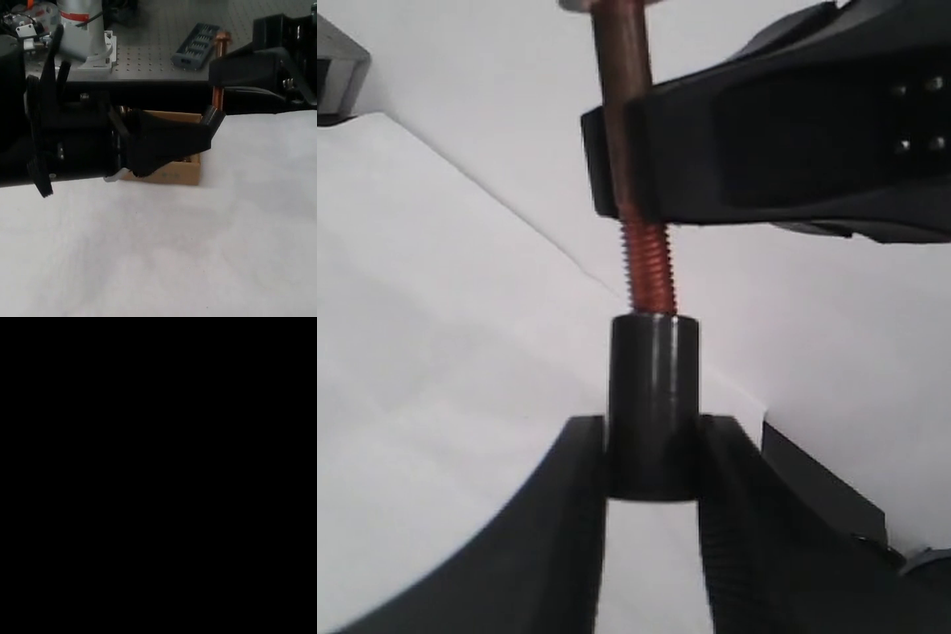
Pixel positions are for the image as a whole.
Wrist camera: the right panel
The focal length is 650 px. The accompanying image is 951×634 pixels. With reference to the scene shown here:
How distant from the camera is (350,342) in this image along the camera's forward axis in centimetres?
50.7

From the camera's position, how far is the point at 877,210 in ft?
0.401

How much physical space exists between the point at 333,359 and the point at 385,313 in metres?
0.075

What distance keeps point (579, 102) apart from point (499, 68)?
0.101 m

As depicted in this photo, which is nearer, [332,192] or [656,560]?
[656,560]

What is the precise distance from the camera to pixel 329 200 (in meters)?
0.619

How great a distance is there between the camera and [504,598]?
6.5 cm

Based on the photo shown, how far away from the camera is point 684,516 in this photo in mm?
574

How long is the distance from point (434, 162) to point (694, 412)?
0.733 m

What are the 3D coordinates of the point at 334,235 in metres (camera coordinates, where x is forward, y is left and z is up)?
(0.588, 0.267, 0.073)

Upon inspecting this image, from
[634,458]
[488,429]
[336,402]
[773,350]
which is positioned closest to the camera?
[634,458]

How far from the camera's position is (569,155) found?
0.740 metres

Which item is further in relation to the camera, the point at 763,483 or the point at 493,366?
the point at 493,366

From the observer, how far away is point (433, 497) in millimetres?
448

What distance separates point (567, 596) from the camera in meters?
0.072

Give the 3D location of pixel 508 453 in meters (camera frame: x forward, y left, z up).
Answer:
(0.512, 0.097, -0.105)

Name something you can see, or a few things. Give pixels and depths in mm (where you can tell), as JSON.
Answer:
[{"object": "black sleeve", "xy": [649, 403], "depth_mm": 116}, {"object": "copper bolt", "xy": [618, 119]}]

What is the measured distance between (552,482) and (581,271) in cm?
70.8
